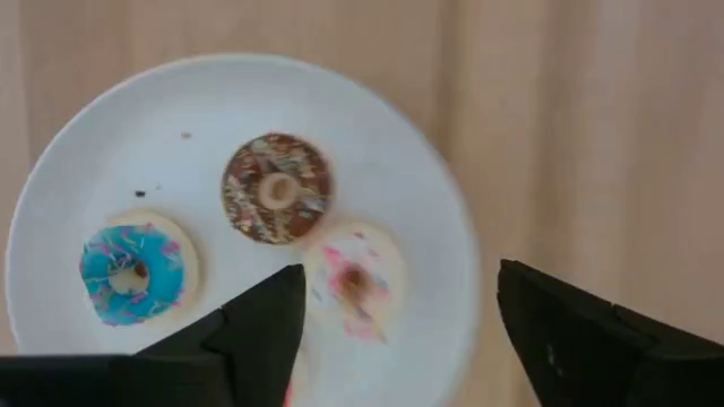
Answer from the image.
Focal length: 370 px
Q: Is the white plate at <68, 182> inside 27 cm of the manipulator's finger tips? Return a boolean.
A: True
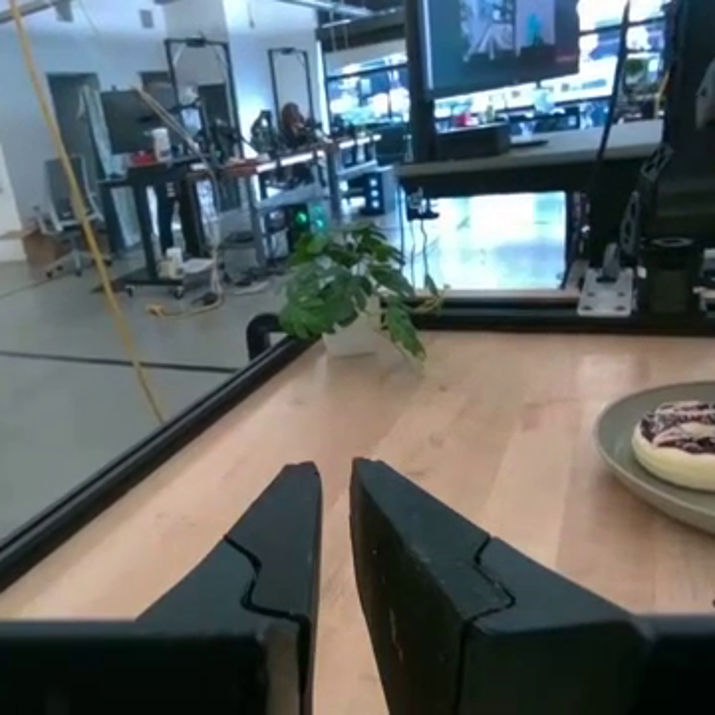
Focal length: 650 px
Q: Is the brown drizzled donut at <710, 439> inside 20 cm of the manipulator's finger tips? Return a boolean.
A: False
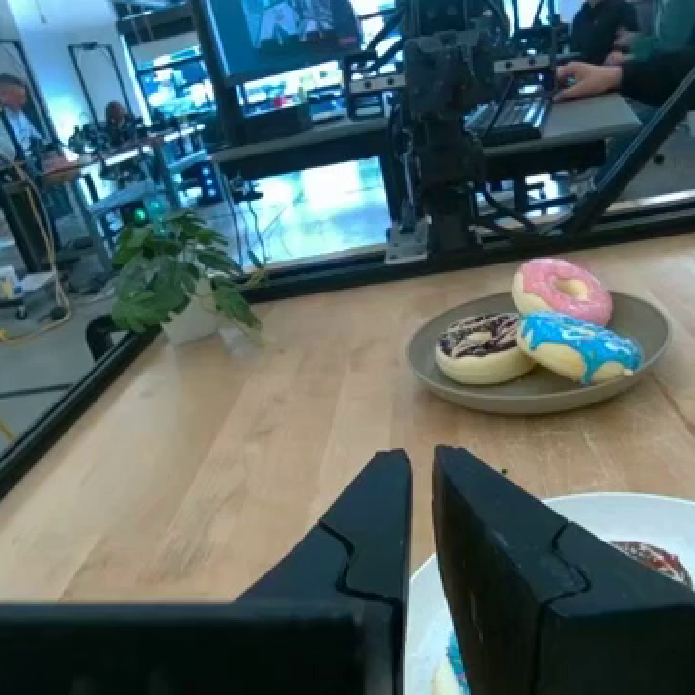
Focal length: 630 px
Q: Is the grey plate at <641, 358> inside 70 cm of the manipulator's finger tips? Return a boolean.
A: True
